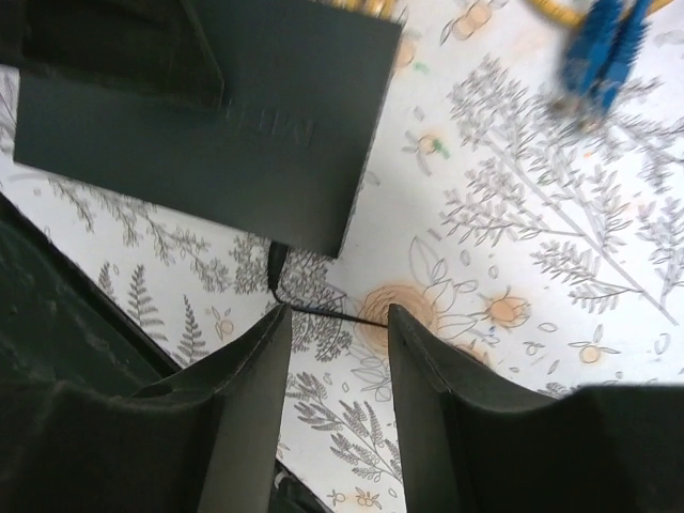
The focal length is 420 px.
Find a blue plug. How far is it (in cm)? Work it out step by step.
Pixel: (588, 53)
Endpoints: (572, 43), (606, 61)
Span in pixels = √((606 - 572)² + (61 - 43)²) = 38 px
Actual span ≈ 1.6 cm
Depth = focal length · actual span / span in pixels = 420 · 1.6 / 38 = 17.7 cm
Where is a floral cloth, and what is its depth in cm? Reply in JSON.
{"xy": [528, 237], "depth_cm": 19.9}
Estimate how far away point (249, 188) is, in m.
0.180
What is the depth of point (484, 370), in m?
0.089
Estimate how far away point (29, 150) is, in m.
0.192
